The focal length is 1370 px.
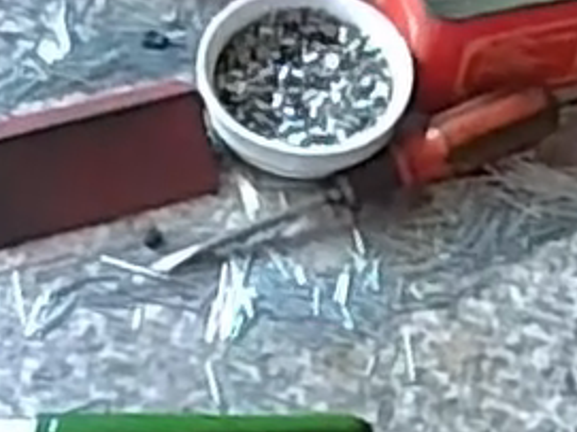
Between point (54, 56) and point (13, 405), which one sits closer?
point (13, 405)

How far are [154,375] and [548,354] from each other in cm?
12.8

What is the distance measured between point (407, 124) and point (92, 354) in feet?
0.429

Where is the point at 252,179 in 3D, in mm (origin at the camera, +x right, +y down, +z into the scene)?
(-13, -13, 478)

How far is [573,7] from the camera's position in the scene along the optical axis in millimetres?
480

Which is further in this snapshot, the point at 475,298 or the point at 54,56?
the point at 54,56

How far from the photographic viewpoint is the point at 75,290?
450mm

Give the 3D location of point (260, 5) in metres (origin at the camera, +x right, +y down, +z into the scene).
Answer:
(-0.010, -0.076, 0.494)

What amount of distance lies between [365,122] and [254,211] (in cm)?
4.9

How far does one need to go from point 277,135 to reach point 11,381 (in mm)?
121

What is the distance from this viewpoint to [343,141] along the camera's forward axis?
463mm

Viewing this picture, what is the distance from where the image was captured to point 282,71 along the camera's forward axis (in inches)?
19.13

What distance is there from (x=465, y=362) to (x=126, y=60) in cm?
16.7

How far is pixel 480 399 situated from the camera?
0.436 m

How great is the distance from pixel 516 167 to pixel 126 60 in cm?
14.6

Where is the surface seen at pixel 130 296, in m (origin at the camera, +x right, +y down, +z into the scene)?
(-0.051, 0.026, 0.448)

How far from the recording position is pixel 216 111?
0.465 metres

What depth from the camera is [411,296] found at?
17.93 inches

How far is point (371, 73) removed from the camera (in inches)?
18.90

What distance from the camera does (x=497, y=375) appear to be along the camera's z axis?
17.36 inches
